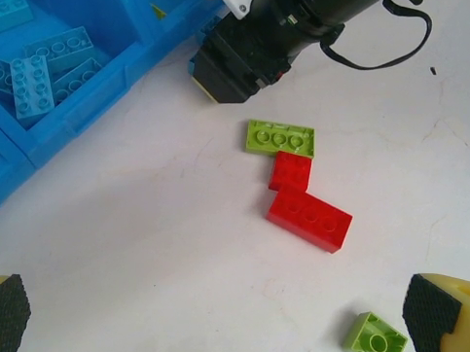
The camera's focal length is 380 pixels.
The red lego seen at (307,216): how long? No need to be exact.
62 mm

Planning a pinch grasp on the red lego seen at (307,216): how wide is it? No need to be exact.
35 mm

distance camera the red lego seen at (307,216)
No need to be exact.
316 mm

How far does the green brick seen at (374,342) lie from the point of view of this shot? No need to be exact.
278 mm

Could you tell me how far apart the red lego seen at (307,216) and the green brick seen at (374,342) really are? No need to be exact.
103 mm

